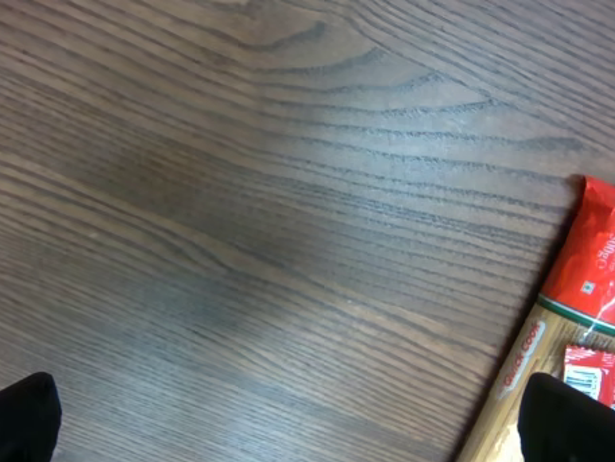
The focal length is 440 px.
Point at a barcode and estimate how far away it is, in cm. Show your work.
Location: (582, 376)
Opposite edges: (565, 379), (601, 384)
Apparent span = sqrt((601 - 565)**2 + (384 - 379)**2) = 36 px
True span ~ 1.7 cm
Depth = focal length * true span / apparent span = 440 * 1.7 / 36 = 20.8 cm
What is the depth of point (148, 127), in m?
0.226
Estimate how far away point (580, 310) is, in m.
0.216
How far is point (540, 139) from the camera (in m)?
0.226
